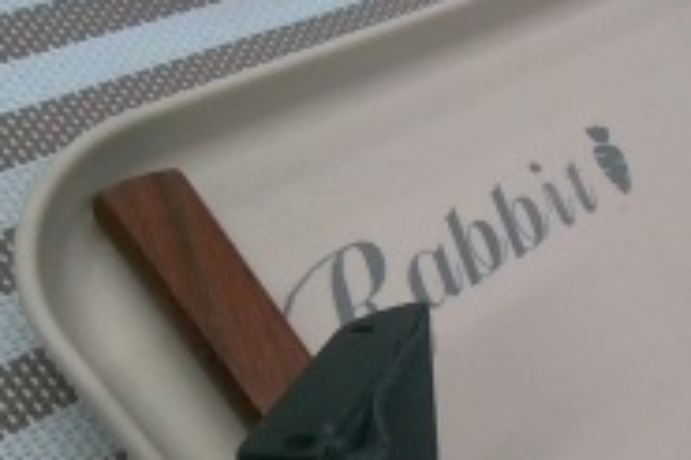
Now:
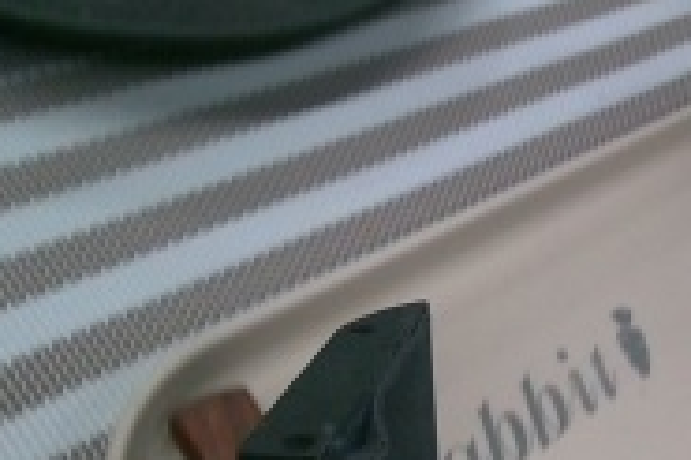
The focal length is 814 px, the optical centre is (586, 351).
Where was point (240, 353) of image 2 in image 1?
[168, 137]
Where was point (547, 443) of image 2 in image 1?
[522, 251]
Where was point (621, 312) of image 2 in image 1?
[597, 129]
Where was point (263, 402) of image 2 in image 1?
[202, 197]
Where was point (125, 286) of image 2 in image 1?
[37, 76]
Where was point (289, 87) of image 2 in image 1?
out of view
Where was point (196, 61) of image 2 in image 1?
out of view
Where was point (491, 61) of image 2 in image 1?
out of view
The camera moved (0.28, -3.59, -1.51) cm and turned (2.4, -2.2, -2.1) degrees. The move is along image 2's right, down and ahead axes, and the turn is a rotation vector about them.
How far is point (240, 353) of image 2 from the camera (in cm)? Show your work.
Same point in image 1: (168, 137)
Lens distortion: small
Without the rotation = (168, 137) rotated by (-2.4, 2.2, 2.1) degrees = (218, 163)
Disparity in y = 163 - 353 = -190 px
Pixels from centre = 163 - 351 = -188 px
Depth = (focal length * move down - pixels from centre * move ahead) / disparity = (814 * (-3.59) - (-188) * (-1.51)) / (-190) = (-2922.26 - 283.88) / (-190) = -3206.14 / (-190) = 16.9 cm
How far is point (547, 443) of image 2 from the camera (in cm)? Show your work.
Same point in image 1: (522, 251)
Lens distortion: small
Without the rotation = (522, 251) rotated by (-2.4, 2.2, 2.1) degrees = (557, 284)
Disparity in y = 284 - 443 = -159 px
Pixels from centre = 284 - 351 = -67 px
Depth = (focal length * move down - pixels from centre * move ahead) / disparity = (814 * (-3.59) - (-67) * (-1.51)) / (-159) = (-2922.26 - 101.17) / (-159) = -3023.43 / (-159) = 19.0 cm
